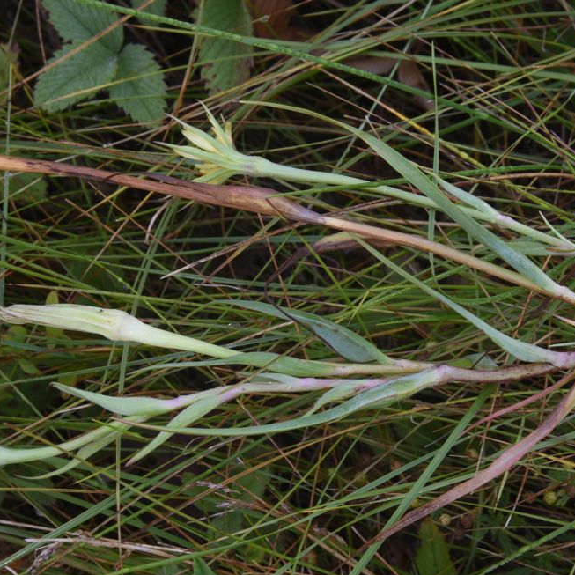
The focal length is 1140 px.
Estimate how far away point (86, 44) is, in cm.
31.8
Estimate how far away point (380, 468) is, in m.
0.326
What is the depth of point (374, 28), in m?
0.321
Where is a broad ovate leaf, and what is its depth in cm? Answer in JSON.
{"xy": [139, 84], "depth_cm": 32.4}
